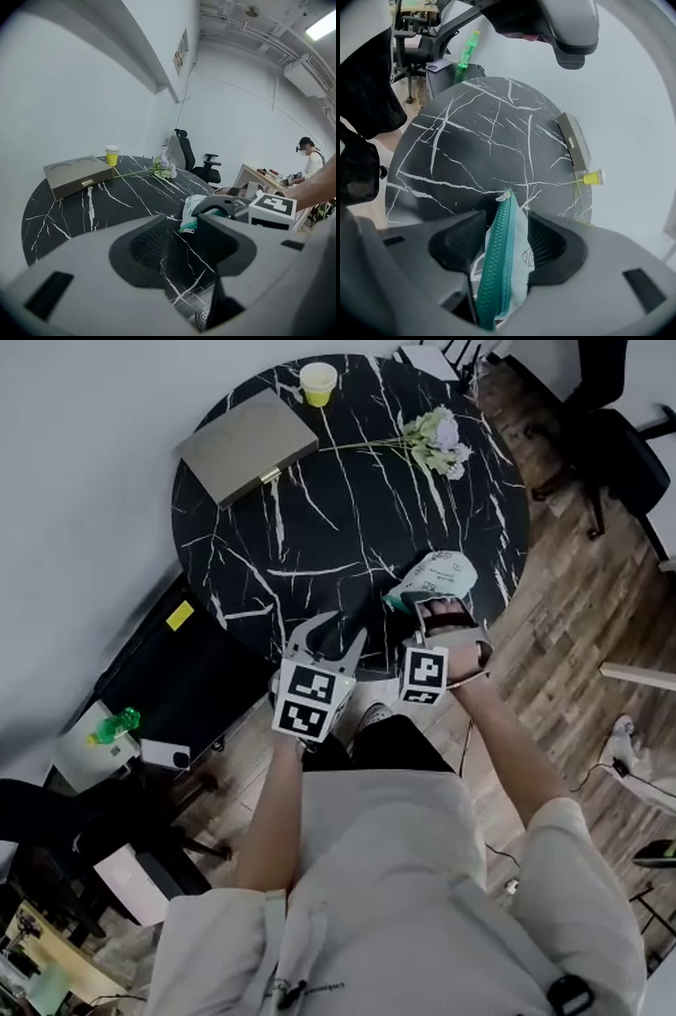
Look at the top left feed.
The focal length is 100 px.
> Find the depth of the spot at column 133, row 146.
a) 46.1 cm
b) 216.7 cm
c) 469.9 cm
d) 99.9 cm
d) 99.9 cm
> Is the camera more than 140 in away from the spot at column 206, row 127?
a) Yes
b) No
b) No
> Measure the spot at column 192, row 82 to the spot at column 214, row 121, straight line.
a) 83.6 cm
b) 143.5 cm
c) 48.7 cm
a) 83.6 cm
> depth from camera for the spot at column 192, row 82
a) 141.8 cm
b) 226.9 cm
a) 141.8 cm
